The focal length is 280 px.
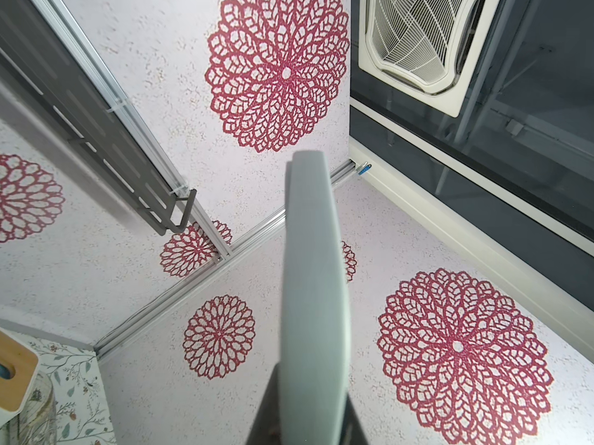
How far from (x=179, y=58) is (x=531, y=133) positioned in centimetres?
224.5

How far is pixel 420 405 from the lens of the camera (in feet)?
2.063

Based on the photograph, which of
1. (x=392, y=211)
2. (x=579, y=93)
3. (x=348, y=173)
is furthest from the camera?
(x=579, y=93)

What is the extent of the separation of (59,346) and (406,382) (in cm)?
80.2

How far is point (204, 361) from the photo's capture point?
761mm

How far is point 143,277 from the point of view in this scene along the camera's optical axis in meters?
0.765

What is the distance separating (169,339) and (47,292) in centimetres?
30.7

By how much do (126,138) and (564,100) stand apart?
2.493 metres

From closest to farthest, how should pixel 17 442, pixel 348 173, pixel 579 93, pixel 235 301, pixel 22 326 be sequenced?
pixel 17 442, pixel 22 326, pixel 235 301, pixel 348 173, pixel 579 93

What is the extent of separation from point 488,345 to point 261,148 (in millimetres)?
728

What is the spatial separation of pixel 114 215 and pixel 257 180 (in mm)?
347

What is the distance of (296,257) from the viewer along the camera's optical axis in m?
0.064

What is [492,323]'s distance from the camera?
0.685 m

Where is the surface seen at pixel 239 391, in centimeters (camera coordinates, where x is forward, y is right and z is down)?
(71.0, -14.4, 39.8)

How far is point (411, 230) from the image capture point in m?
0.850

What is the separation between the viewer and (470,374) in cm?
64.0

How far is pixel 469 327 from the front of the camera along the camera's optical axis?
2.259ft

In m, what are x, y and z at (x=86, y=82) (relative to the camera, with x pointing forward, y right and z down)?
(0.419, -0.311, -0.195)

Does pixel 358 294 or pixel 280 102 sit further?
pixel 358 294

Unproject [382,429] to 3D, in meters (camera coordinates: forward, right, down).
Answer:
(0.619, 0.192, 0.432)

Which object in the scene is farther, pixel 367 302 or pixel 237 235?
pixel 237 235

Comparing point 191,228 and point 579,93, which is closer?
point 191,228

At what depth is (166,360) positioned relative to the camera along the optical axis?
2.558 feet
